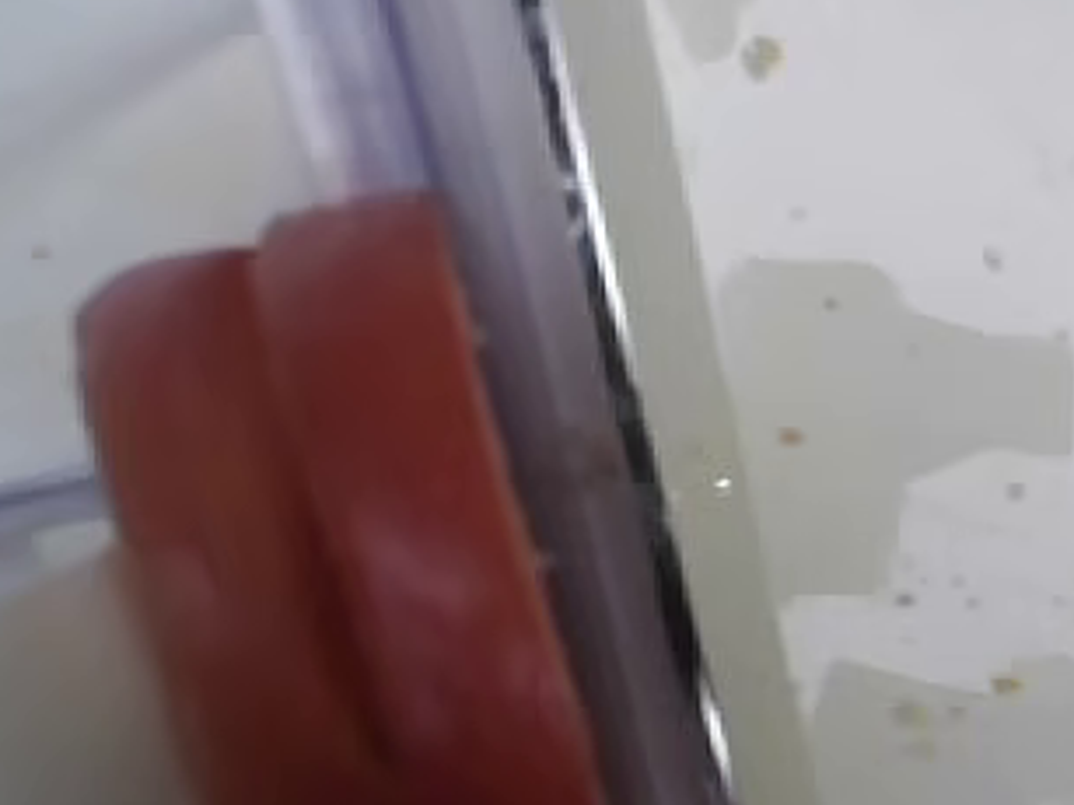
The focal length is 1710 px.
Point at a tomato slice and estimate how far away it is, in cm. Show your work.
Location: (383, 397)
Edges: (409, 795), (591, 743)
Span in the image = √((591 - 409)² + (795 - 743)²) = 189 px
Real span ≈ 1.2 cm
Depth = focal length · real span / span in the image = 1710 · 1.2 / 189 = 10.9 cm
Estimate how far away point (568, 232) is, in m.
0.16
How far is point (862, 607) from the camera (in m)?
0.17
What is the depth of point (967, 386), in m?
0.17
